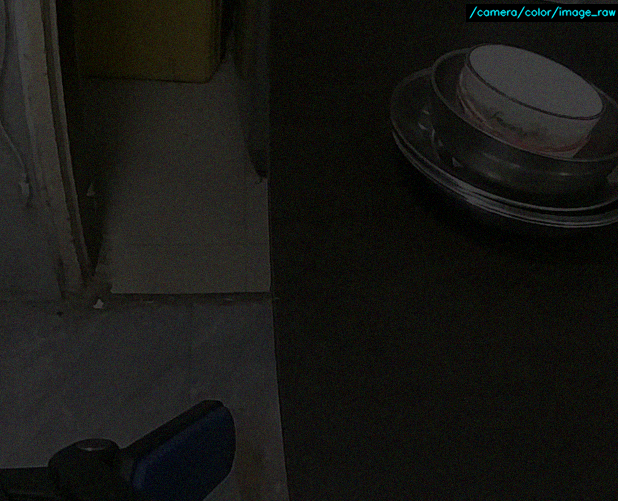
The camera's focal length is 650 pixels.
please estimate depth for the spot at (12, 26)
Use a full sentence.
From the lens, the spot at (12, 26) is about 88.7 centimetres away.
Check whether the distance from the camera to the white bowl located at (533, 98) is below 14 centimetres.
No.
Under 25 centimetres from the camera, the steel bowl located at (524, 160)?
No.
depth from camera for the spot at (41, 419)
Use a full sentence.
Relative to the camera, the spot at (41, 419) sits at a depth of 106.8 centimetres.
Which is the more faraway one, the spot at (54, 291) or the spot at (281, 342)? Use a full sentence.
Of the pair the spot at (54, 291) and the spot at (281, 342), the one farther out is the spot at (54, 291).
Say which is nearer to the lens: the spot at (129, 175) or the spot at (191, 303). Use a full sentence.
Of the spot at (129, 175) and the spot at (191, 303), the lower depth value goes to the spot at (191, 303).
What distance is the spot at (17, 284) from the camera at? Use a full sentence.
The distance from the camera to the spot at (17, 284) is 123.8 centimetres.
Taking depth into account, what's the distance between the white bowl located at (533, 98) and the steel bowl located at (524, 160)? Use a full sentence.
The steel bowl located at (524, 160) lies at a distance from the white bowl located at (533, 98) of about 3.5 centimetres.
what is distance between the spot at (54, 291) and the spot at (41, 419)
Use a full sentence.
In the real scene, the spot at (54, 291) and the spot at (41, 419) are separated by 28.9 centimetres, point to point.
